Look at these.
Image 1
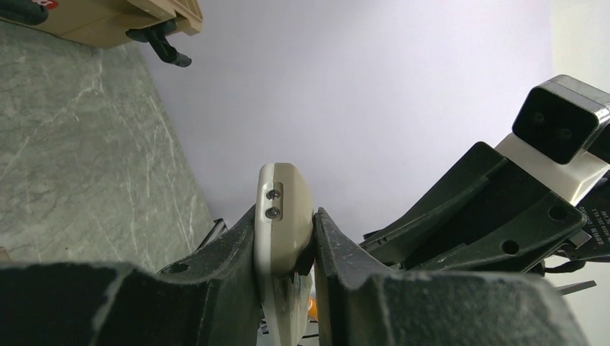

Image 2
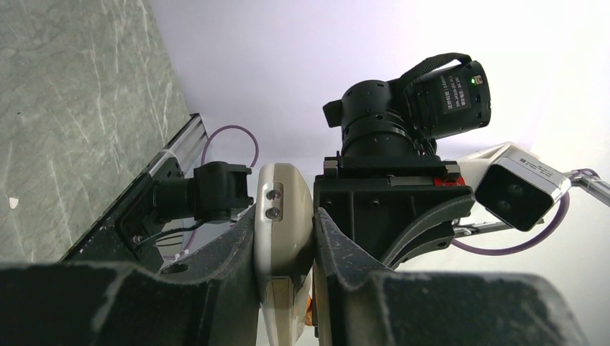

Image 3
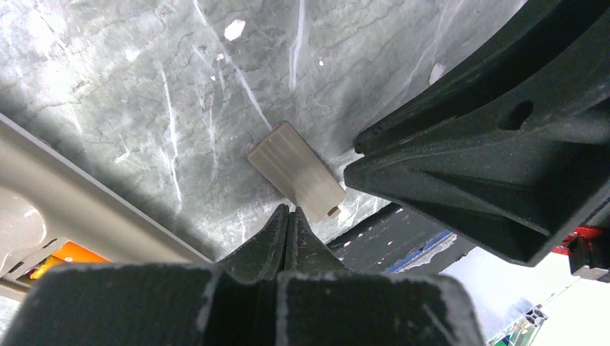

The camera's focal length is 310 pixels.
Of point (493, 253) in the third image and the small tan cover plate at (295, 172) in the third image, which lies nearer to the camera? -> point (493, 253) in the third image
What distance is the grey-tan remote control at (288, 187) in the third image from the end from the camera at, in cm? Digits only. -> 11.5
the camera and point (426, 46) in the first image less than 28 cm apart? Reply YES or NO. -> NO
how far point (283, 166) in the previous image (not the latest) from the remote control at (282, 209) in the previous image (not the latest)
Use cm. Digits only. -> 1.9
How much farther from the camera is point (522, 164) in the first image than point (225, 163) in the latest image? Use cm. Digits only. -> 7.1
